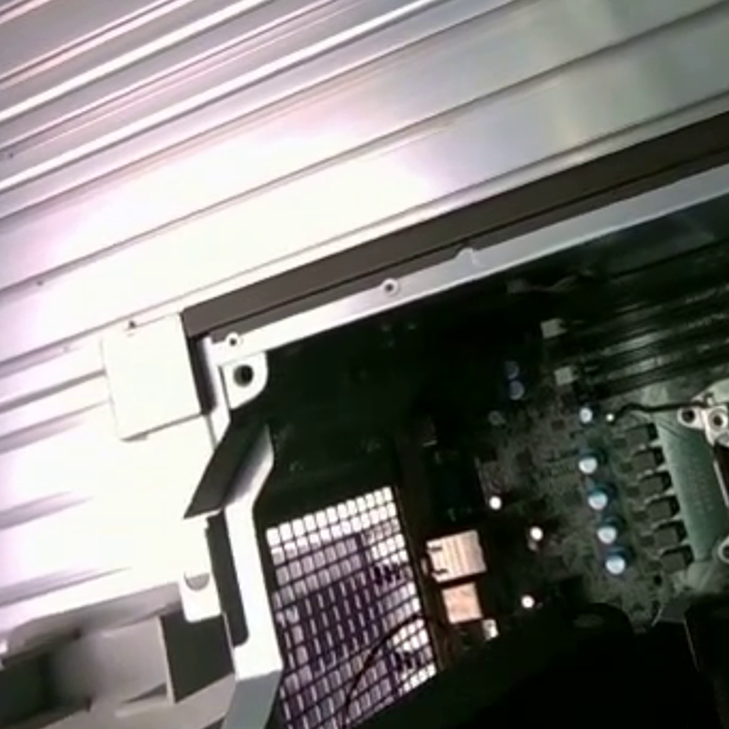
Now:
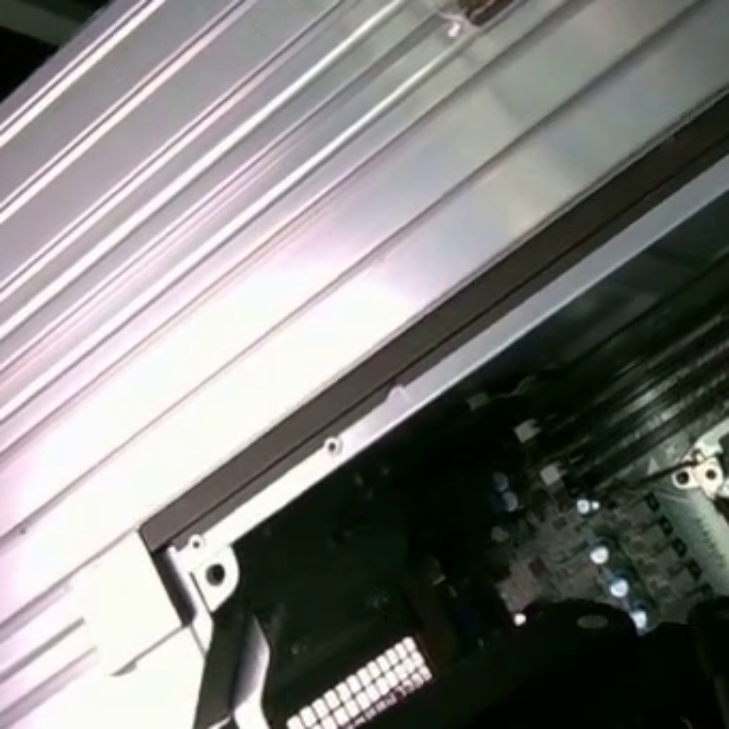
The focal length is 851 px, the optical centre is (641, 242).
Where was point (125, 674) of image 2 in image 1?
[134, 441]
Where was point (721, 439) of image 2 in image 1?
out of view
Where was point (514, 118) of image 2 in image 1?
[617, 23]
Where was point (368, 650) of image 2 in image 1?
[351, 489]
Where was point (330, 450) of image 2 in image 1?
[386, 290]
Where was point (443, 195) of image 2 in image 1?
[529, 78]
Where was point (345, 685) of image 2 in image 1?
[324, 513]
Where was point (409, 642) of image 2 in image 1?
[387, 492]
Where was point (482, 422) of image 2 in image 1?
[508, 308]
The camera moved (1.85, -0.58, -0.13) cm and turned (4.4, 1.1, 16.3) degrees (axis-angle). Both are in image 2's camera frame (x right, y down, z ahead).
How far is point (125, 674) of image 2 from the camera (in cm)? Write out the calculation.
Match in image 1: (134, 441)
Lens distortion: too large to triangulate
Depth ≈ 23.3 cm
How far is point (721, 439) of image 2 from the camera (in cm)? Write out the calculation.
Match in image 1: out of view, so can't triangulate
Depth ≈ 33.7 cm
